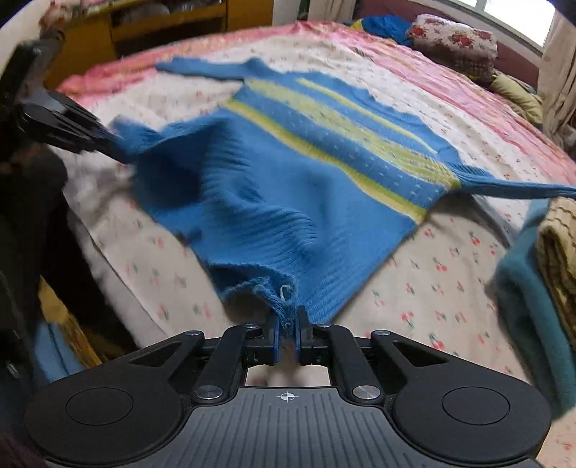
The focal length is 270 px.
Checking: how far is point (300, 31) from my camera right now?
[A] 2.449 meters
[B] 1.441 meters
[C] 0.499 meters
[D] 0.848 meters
D

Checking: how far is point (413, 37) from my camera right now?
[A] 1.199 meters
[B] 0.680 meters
A

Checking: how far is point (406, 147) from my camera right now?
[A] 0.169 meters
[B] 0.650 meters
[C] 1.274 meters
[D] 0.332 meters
D

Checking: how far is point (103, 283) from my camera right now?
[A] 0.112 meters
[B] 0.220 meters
B

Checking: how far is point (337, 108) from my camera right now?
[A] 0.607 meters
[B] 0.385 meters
B

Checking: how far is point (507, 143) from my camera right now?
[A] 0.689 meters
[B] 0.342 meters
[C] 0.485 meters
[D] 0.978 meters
C

